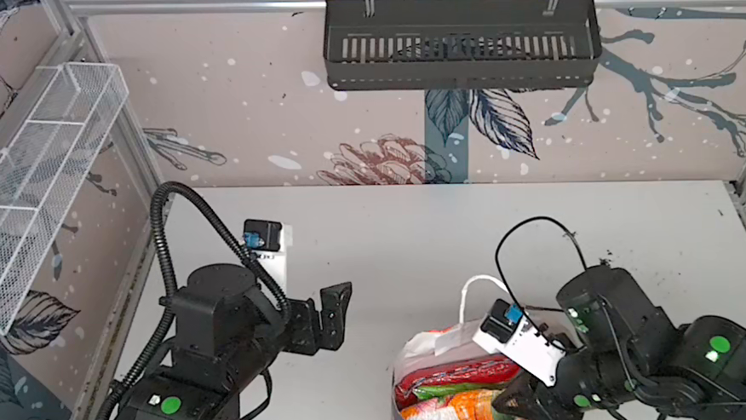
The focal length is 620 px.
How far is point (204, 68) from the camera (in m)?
1.075
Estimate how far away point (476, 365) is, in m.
0.760
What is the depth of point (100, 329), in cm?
109.3
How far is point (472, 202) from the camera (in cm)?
121.6
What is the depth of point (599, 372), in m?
0.578
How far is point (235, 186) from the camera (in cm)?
125.4
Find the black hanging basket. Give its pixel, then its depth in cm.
(435, 44), 107.7 cm
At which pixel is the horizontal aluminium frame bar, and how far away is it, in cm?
(468, 6), 93.2 cm
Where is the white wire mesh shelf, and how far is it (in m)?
(14, 222), 0.773 m
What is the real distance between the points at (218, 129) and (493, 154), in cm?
53.2
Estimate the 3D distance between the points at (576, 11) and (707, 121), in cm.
39.1
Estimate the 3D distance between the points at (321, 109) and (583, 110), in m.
0.485
